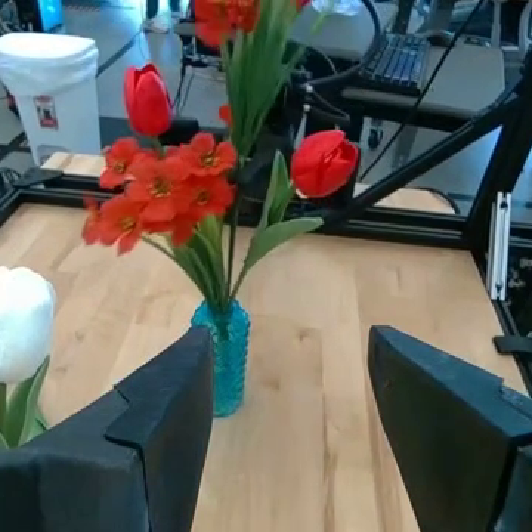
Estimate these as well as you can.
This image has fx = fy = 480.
If the blue vase were slid to the red flower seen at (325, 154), which way would it move in the image, down or up?
[a] up [b] down
a
To withdraw sideways from the blue vase, should the gripper move to the left or to the right?
[a] left [b] right
b
Does moving the red flower to where the blue vase is mean moving it farther from the camera or closer to the camera?
[a] farther [b] closer
a
